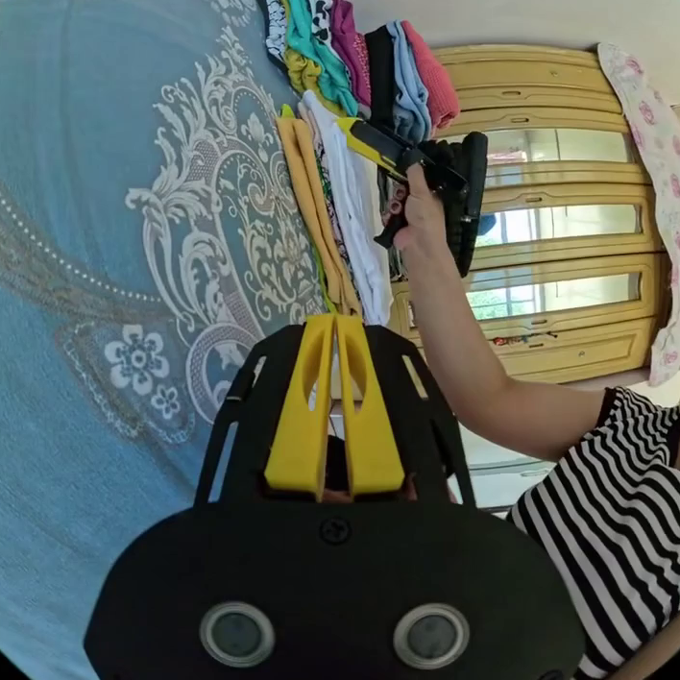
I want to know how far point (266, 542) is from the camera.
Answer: approximately 0.045 m
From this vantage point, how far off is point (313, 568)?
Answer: approximately 0.042 m
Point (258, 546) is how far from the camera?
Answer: approximately 0.044 m
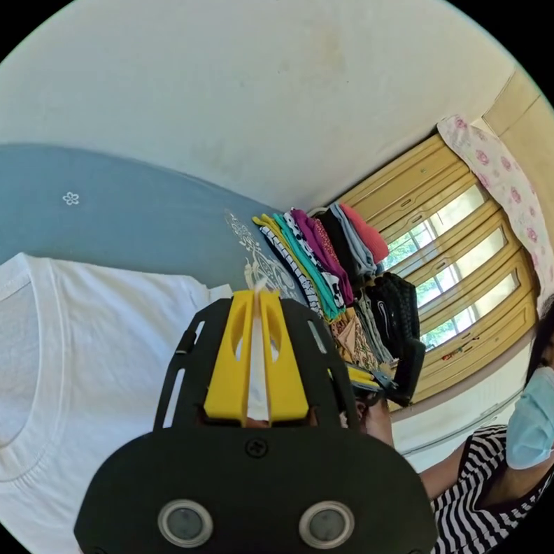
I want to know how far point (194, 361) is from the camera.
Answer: approximately 0.071 m
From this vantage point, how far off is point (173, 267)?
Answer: approximately 0.243 m
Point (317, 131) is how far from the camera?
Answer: approximately 0.579 m
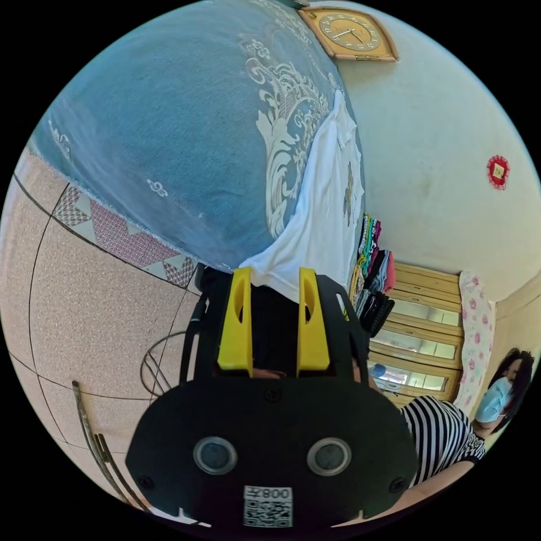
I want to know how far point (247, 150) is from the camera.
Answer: approximately 0.110 m
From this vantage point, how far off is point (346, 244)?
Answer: approximately 0.551 m
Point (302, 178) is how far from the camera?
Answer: approximately 0.188 m
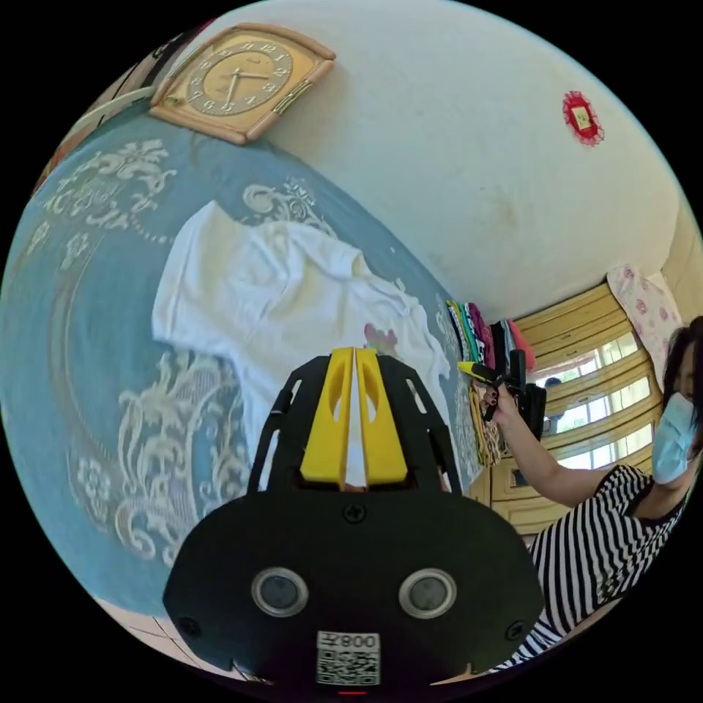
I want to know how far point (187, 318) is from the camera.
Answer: approximately 0.188 m
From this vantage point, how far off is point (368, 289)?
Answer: approximately 0.476 m
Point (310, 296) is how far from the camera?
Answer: approximately 0.335 m
